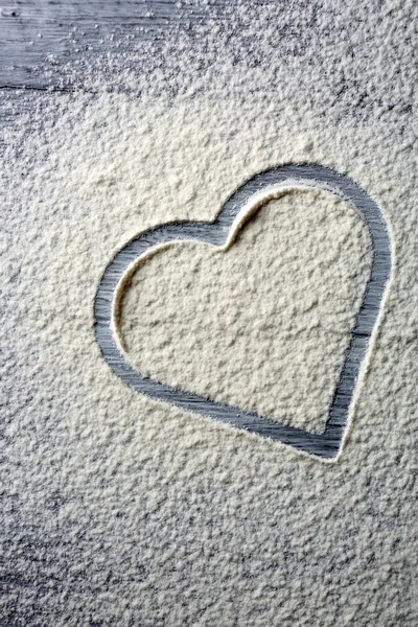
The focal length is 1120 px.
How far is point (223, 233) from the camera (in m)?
0.44
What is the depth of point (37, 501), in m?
0.45
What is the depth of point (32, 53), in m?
0.45
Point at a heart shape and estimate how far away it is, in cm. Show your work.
Location: (223, 239)
Edges: (112, 367), (390, 241)
Size in the image = √((390 - 112)² + (367 - 241)²) = 305 px
Real size ≈ 12.0 cm
Depth = focal length × real size / size in the image = 1120 × 12.0 / 305 = 44.1 cm
